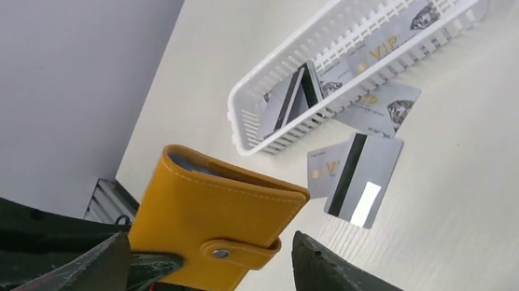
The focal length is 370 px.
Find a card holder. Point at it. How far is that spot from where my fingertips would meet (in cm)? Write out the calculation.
Where the fingertips would meet: at (211, 241), depth ≈ 14.9 cm
Card holder: at (217, 214), depth ≈ 17.4 cm
Forward = object depth − fingertip depth = 17.4 − 14.9 = 2.5 cm
Right of the fingertips ≈ 0.2 cm
Down from the fingertips ≈ -1.0 cm
Distance = √(forward² + right² + down²) = √(2.5² + 0.2² + (-1.0)²) = 2.7 cm
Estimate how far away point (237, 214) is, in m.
0.174
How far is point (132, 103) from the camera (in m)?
0.786
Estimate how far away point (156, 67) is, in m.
0.782
